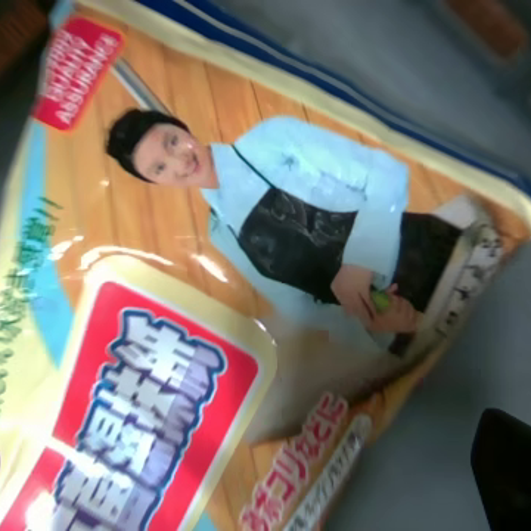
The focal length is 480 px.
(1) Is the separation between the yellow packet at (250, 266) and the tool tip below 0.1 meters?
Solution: yes
